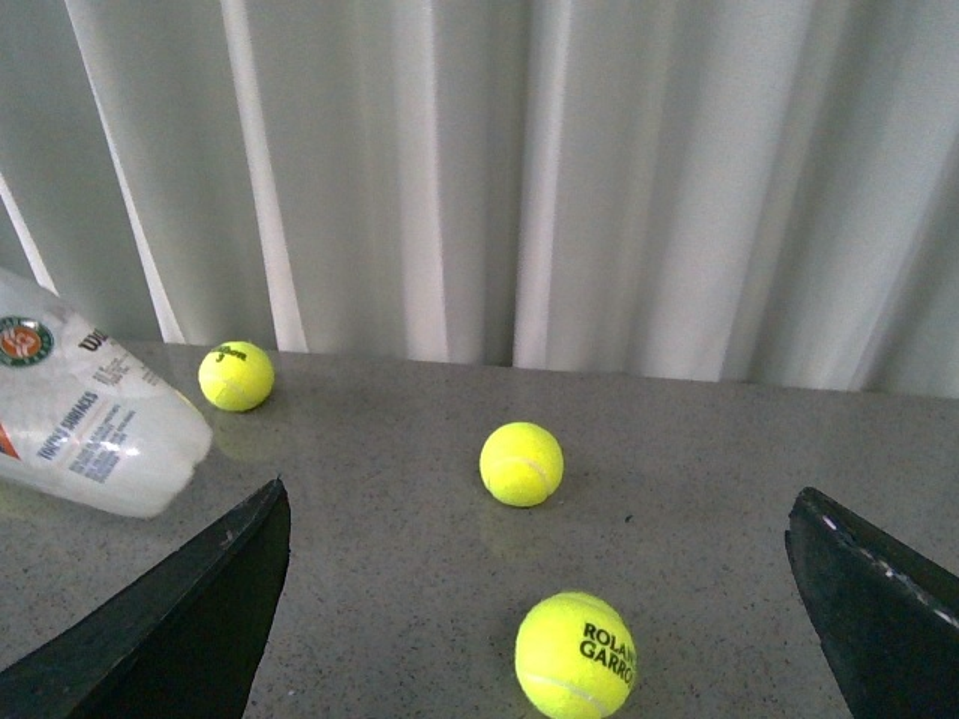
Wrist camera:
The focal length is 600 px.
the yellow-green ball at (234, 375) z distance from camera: 55.6 centimeters
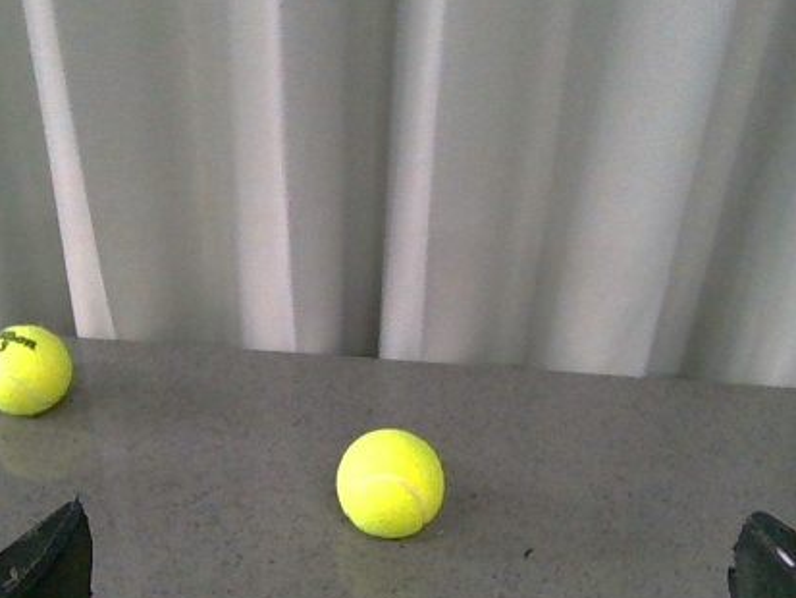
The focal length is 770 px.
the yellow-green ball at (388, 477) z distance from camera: 45.3 centimeters
